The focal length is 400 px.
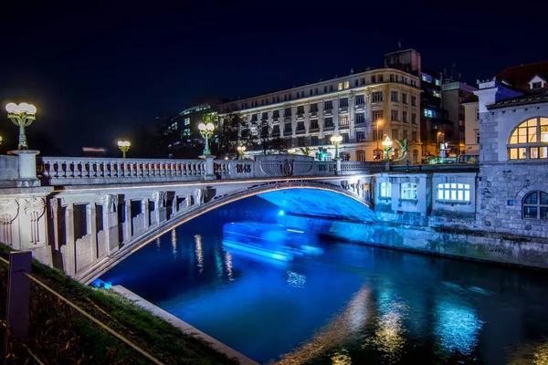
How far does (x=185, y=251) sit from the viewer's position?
31.2m

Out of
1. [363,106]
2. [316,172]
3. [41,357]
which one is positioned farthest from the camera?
[363,106]

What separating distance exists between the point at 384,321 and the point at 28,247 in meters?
14.1

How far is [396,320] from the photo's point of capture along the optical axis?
17.7 metres

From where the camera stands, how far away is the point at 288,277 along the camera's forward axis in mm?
24594

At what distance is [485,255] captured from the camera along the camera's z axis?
2588cm

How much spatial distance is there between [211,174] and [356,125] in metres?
40.8

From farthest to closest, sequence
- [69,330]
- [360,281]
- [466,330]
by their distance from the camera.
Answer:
[360,281] > [466,330] > [69,330]

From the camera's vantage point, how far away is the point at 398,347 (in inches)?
594

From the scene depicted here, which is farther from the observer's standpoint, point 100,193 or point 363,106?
point 363,106

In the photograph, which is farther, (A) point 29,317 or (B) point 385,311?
(B) point 385,311

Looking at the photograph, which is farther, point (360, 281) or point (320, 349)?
point (360, 281)

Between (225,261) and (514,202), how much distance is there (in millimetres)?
19547

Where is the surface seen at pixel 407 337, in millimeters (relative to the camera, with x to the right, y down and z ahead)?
(5420, 6271, 16016)

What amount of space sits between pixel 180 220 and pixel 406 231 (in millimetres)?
19515

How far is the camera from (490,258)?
25.7 meters

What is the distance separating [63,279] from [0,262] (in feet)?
7.87

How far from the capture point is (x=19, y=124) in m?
12.7

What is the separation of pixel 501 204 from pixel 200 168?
19.6 metres

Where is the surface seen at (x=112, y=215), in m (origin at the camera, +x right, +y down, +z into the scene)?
(-6.04, 1.25, 14.81)

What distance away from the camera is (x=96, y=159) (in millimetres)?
14367

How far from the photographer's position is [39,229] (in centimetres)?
1252

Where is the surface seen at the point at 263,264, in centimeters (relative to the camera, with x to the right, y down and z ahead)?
(-74, 578, 2797)
